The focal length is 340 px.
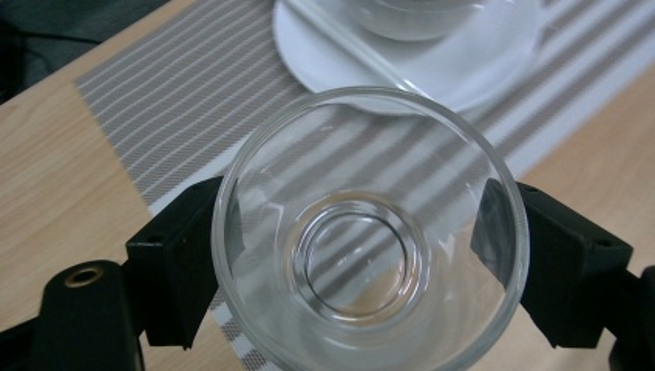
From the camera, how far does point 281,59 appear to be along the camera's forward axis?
10.79 inches

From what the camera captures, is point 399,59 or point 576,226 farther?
point 399,59

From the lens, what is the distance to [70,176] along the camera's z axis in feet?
0.849

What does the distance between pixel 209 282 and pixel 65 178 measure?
24.9cm

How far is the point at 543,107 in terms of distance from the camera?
0.771 ft

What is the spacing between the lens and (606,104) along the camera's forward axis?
23.1 cm

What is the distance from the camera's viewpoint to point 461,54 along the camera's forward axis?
251 millimetres

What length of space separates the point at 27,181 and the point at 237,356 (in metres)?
0.219

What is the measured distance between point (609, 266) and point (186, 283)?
3.41 inches

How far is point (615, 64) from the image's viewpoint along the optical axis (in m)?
0.241

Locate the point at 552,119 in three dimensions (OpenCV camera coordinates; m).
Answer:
(0.156, -0.046, 0.231)

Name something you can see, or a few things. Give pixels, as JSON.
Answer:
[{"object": "clear empty glass", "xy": [363, 255]}]

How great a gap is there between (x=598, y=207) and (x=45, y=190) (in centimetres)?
39.1

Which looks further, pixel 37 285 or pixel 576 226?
pixel 37 285

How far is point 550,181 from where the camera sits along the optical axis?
217mm

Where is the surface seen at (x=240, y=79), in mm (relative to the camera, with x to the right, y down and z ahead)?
(-71, -86, 272)

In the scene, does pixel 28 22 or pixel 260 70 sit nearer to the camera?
pixel 260 70

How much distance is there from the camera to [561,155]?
22.2cm
